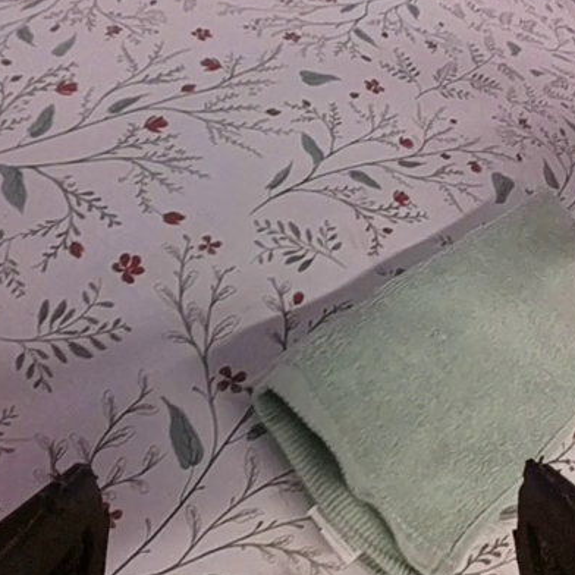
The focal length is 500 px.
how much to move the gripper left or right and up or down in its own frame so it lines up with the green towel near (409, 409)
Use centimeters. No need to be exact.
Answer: 5 centimeters to the right; 8 centimeters down
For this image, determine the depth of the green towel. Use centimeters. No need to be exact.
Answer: 22 centimeters
